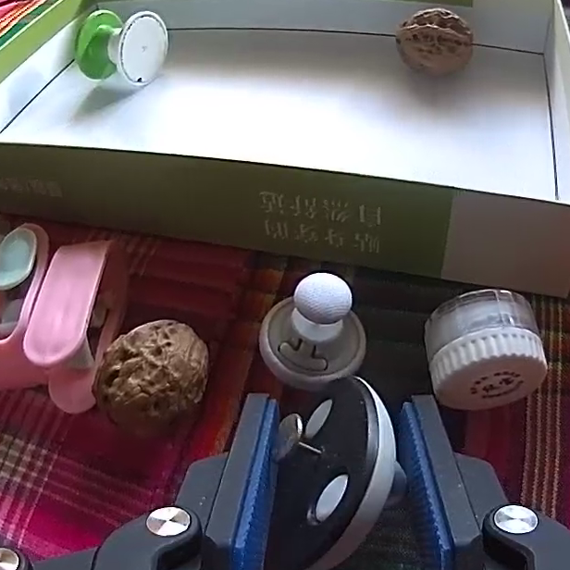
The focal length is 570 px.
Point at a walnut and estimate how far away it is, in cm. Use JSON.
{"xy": [151, 373], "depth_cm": 12.0}
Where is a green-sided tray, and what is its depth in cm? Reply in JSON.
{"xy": [191, 191], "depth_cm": 15.6}
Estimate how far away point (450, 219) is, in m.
0.14
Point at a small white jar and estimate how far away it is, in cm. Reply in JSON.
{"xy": [484, 359], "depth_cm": 11.6}
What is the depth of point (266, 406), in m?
0.11
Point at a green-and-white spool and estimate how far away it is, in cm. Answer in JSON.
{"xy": [121, 44], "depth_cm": 21.8}
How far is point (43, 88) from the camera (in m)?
0.25
